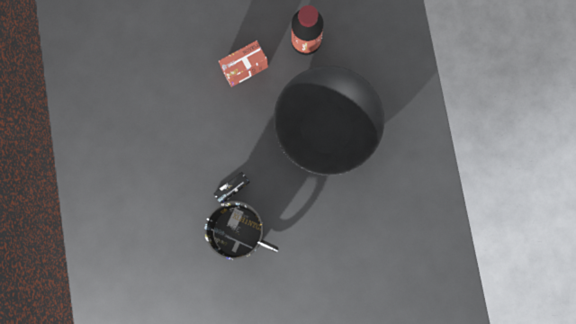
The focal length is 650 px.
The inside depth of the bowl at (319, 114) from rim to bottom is 69 mm.
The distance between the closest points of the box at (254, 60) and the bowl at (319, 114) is 59 mm.
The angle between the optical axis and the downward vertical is 8°.
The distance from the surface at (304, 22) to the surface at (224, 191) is 301 mm.
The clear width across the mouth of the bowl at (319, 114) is 173 mm.
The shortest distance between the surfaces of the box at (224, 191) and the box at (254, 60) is 148 mm.
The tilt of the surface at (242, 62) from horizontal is 0°.
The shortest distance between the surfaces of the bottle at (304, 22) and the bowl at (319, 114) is 44 mm.
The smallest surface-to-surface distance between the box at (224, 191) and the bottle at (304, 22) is 227 mm.
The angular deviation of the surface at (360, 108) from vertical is 46°.
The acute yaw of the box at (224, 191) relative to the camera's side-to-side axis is 38°.
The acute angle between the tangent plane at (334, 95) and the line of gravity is 52°.
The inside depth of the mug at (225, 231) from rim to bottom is 76 mm.
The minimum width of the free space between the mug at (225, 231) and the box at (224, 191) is 11 mm.
